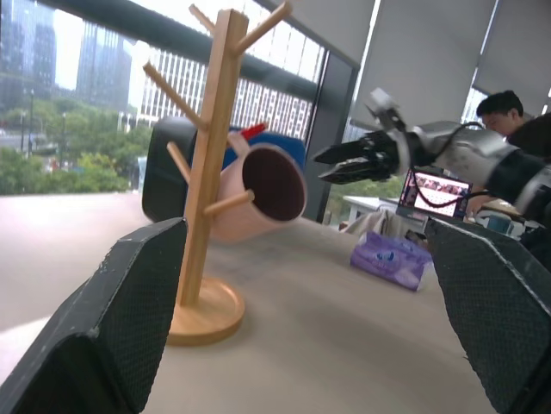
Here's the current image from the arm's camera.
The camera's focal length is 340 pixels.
Question: Need to know the nearer one: the spot at (431, 231) or the spot at (378, 268). Tell me briefly.
Answer: The spot at (431, 231) is in front.

Question: which is deeper the spot at (481, 229) or the mug tree seen at (207, 172)
Tell me briefly.
Answer: The mug tree seen at (207, 172), I'd say.

